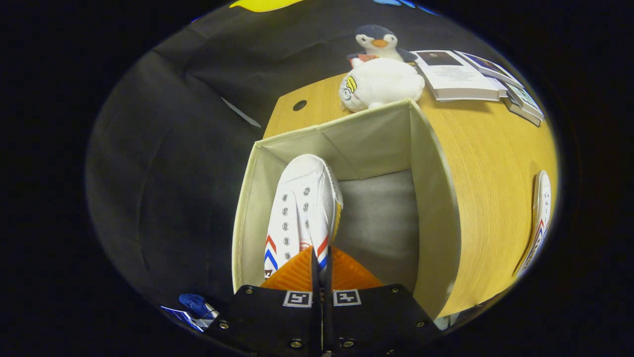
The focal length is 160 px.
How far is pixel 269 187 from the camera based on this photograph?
0.715ft

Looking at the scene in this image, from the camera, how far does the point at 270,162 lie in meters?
0.224

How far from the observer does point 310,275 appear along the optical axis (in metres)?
0.092

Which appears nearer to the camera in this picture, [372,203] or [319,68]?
[372,203]

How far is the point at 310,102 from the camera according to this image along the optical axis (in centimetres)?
50.2

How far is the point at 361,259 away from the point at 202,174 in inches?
29.02

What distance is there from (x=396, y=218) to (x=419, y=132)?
6.63 inches

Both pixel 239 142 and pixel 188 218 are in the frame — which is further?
pixel 239 142

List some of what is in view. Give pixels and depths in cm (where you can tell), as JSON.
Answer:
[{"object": "table", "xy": [495, 163]}, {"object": "open box", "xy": [436, 198], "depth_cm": 11.9}]

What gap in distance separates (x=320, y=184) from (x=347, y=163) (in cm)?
10.6

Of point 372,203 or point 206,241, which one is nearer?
point 372,203

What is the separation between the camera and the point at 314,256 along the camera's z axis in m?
0.117

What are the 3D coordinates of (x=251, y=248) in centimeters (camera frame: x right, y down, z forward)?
(-8.5, 8.9, 17.2)

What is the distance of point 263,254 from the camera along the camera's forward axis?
7.24 inches

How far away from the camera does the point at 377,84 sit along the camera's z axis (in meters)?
0.246

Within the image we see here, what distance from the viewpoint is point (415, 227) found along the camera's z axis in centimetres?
21.9

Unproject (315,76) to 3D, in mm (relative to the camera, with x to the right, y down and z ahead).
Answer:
(-26, -542, 560)

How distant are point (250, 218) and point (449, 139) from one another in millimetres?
368
